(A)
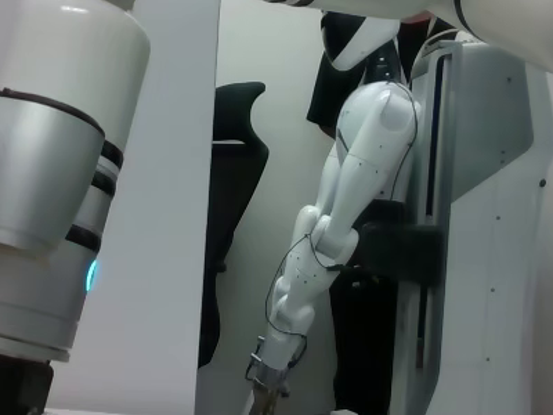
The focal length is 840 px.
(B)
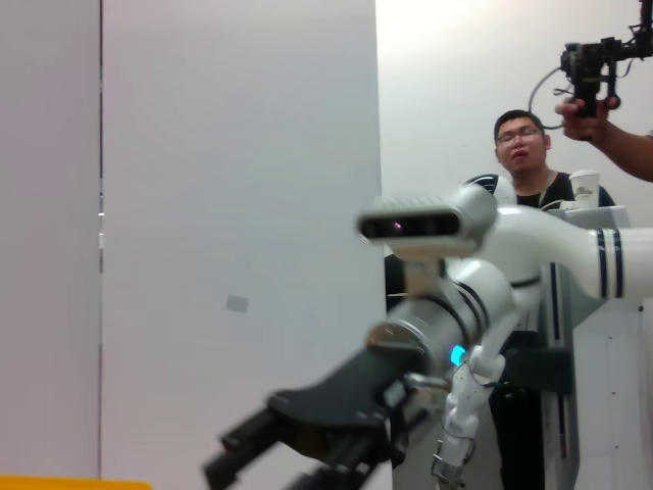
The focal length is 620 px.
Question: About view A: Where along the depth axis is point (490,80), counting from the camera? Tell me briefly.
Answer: 196 centimetres.

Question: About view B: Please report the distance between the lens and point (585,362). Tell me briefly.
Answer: Around 190 centimetres.

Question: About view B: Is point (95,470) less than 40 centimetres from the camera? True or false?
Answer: false

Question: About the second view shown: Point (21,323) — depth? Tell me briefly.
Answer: 73 centimetres.

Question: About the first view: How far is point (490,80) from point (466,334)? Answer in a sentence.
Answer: It comes to 58 centimetres.

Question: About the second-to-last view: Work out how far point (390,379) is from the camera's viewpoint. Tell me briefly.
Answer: 227 centimetres.

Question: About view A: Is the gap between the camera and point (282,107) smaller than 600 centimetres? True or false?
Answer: true

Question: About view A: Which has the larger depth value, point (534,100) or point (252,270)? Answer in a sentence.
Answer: Point (252,270) is the farther one.

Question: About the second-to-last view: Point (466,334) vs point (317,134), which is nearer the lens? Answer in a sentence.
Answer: That would be point (466,334).

